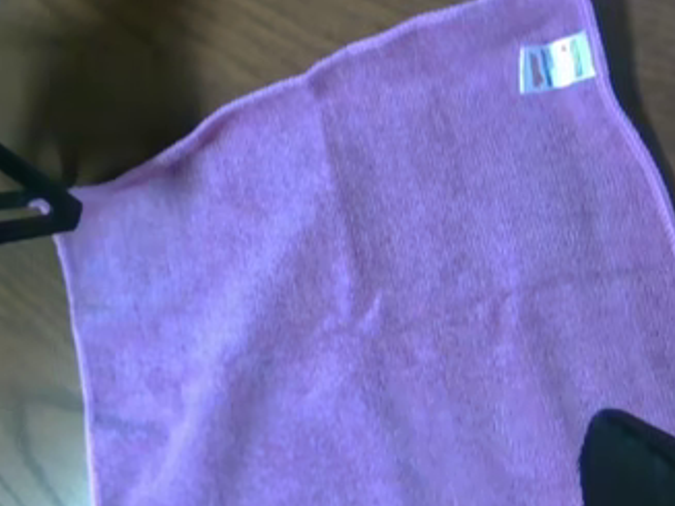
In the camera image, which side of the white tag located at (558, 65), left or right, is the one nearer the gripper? left
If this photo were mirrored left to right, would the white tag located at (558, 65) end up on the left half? yes
